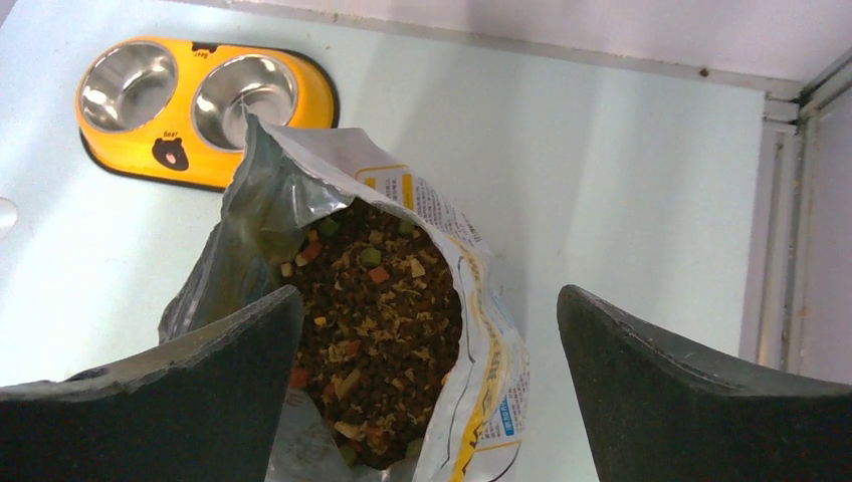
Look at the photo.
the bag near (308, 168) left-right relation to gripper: left
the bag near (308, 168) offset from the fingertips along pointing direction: 0.081 m
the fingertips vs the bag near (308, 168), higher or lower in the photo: lower
